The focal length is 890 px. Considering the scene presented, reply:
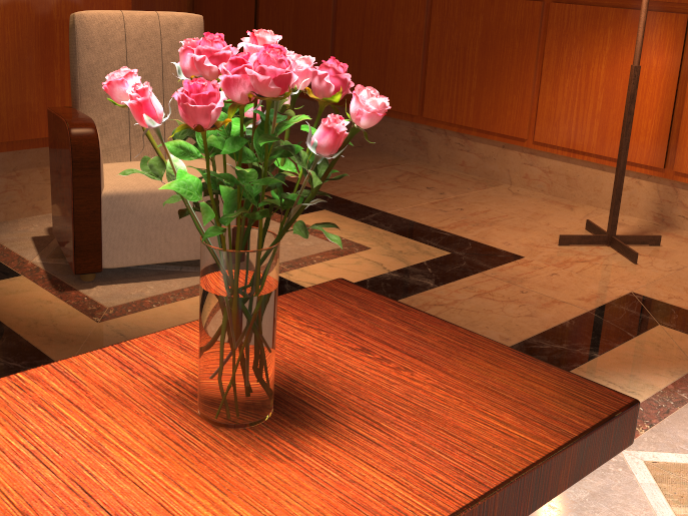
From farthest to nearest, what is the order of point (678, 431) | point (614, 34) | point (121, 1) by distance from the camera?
1. point (614, 34)
2. point (121, 1)
3. point (678, 431)

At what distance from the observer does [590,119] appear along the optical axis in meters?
4.65

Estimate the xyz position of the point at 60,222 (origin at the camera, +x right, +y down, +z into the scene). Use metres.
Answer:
(-1.11, -0.14, 3.46)

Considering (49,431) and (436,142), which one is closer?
(49,431)

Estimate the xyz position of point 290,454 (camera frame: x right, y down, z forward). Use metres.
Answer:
(-0.08, 0.28, 1.31)

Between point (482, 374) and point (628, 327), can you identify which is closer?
point (482, 374)

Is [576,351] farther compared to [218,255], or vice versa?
[576,351]

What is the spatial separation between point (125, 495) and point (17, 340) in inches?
70.7

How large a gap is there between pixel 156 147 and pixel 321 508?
0.57 metres

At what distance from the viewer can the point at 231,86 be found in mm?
1128

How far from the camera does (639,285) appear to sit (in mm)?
3670

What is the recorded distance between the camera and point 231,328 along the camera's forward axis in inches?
51.3

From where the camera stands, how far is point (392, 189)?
488cm

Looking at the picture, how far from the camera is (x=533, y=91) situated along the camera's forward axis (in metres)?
4.87

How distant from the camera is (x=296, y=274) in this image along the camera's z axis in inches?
139

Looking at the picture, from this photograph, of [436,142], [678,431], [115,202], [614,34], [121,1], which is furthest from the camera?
[436,142]

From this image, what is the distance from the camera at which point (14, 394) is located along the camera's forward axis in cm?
142

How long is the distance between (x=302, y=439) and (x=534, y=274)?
2.52 metres

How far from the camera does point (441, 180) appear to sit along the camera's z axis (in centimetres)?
514

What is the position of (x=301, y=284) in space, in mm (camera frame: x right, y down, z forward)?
(-163, 99, 3442)

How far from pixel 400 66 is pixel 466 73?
1.68ft

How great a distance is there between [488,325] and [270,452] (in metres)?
1.97

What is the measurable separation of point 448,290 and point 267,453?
2.24 metres
